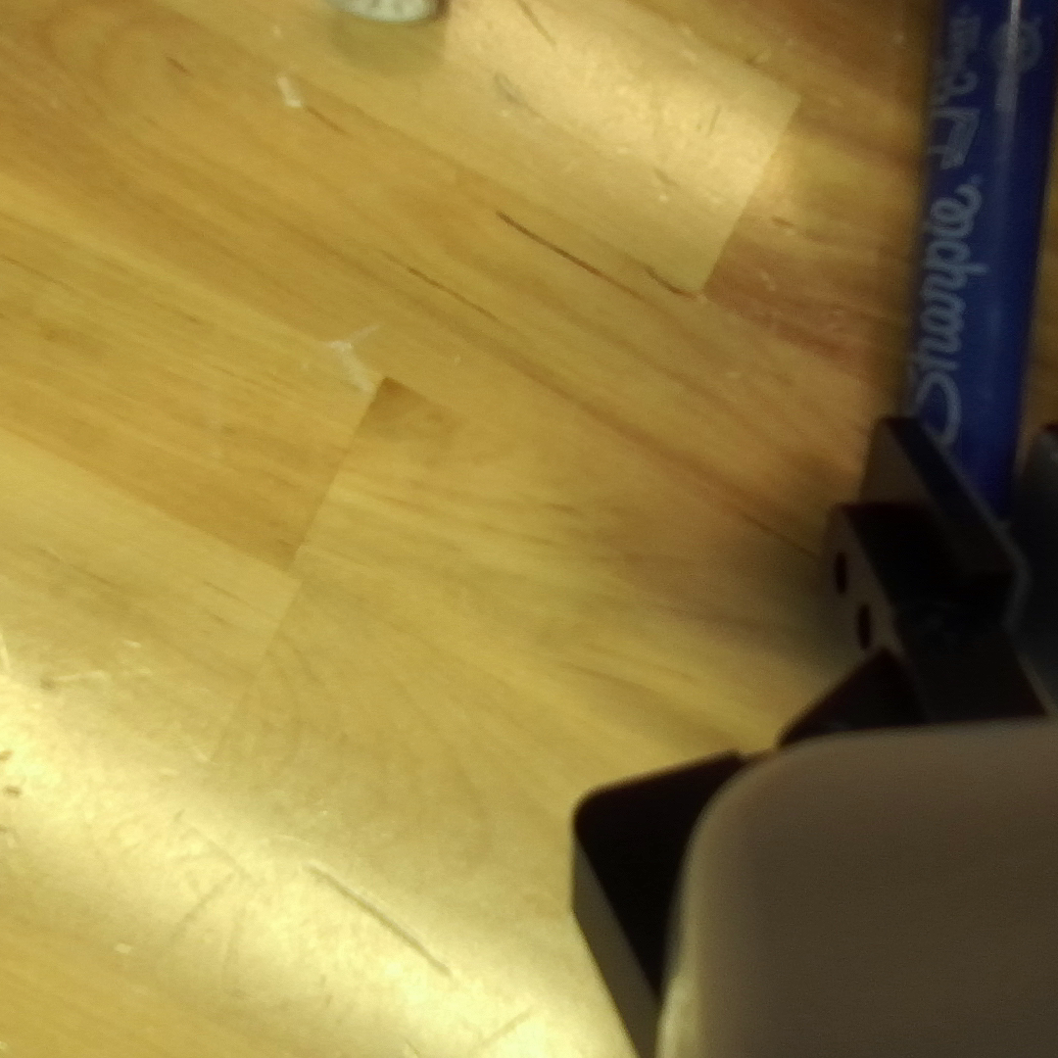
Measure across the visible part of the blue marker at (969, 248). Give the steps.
Real size ≈ 1.7 cm
Opposite edges: (922, 243), (1039, 256)
Size in pixels = √((1039 - 922)² + (256 - 243)²) = 118 px
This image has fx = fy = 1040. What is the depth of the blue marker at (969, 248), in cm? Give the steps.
Depth = focal length × real size / size in pixels = 1040 × 1.7 / 118 = 15.0 cm
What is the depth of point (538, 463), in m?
0.167
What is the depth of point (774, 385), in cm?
16.7
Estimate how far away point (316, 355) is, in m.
0.165
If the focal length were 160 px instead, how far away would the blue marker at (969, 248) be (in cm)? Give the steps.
Depth = focal length × real size / size in pixels = 160 × 1.7 / 118 = 2.3 cm
